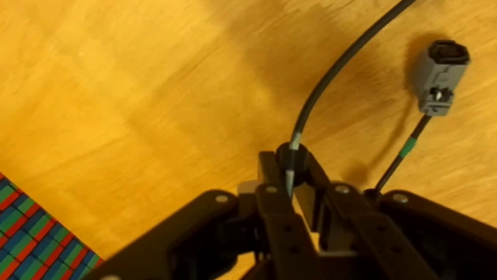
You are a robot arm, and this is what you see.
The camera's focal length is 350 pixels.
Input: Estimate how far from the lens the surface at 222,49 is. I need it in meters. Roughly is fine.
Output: 0.22 m
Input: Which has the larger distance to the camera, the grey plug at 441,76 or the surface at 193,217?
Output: the grey plug at 441,76
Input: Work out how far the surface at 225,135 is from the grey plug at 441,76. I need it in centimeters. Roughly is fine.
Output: 14 cm
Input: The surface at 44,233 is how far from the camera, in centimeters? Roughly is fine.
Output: 56 cm
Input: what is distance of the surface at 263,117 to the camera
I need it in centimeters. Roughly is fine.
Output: 24 cm
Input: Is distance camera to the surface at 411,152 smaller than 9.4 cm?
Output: no
